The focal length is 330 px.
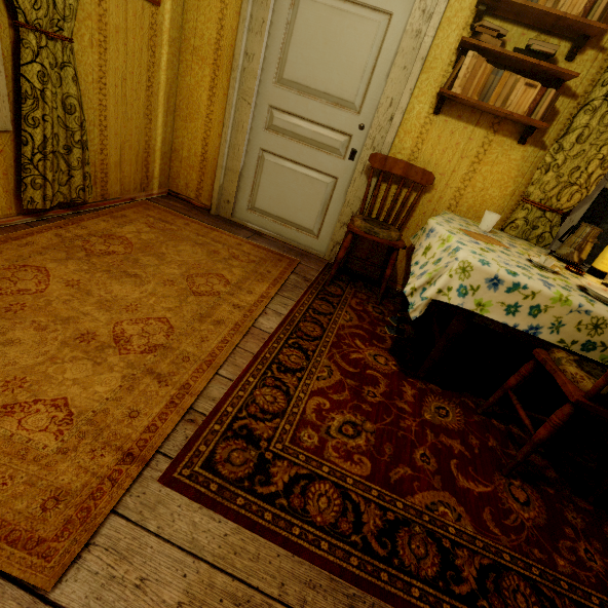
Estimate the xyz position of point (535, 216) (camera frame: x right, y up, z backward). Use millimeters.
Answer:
(1849, 699, -2564)

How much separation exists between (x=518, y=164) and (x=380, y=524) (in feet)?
8.95

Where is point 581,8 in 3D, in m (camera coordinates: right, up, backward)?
(1.69, 1.80, -1.94)

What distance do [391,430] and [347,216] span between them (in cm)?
208

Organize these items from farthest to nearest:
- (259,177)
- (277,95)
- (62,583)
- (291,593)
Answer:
(259,177) > (277,95) > (291,593) > (62,583)

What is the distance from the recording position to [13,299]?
169 centimetres

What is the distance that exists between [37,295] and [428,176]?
2.77m

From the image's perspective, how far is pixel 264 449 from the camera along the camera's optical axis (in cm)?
139

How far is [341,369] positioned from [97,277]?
62.2 inches

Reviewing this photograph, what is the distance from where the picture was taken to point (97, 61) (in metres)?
2.33

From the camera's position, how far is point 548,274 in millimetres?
1804

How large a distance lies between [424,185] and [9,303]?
2843 mm

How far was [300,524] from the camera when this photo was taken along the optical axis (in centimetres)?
119

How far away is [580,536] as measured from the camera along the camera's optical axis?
1.47 meters

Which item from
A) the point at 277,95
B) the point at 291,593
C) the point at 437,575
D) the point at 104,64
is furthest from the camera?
the point at 277,95

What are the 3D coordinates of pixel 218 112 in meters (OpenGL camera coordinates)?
(-0.80, 1.80, -3.10)

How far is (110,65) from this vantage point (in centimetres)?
243

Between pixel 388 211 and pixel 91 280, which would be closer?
pixel 91 280

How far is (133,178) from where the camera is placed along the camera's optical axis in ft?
10.1

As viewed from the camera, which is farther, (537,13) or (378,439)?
(537,13)

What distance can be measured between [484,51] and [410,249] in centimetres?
151

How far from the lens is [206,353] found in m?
1.75

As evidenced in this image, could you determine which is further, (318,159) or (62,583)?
(318,159)
